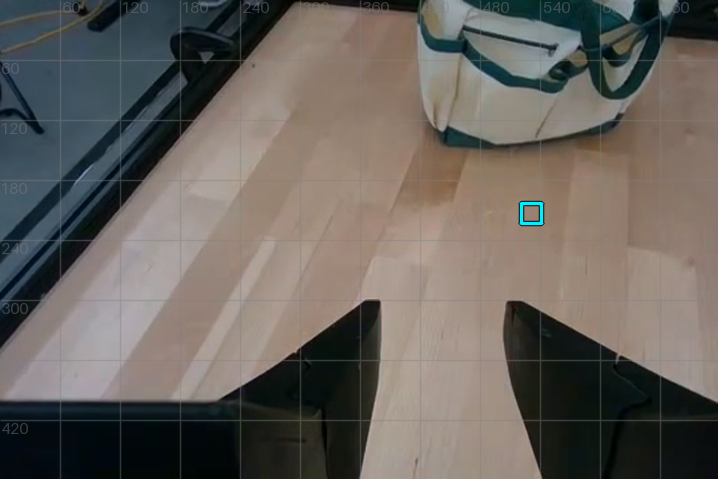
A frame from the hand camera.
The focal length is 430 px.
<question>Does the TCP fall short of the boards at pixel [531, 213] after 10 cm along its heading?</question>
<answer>yes</answer>
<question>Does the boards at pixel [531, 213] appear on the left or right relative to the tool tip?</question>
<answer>right</answer>
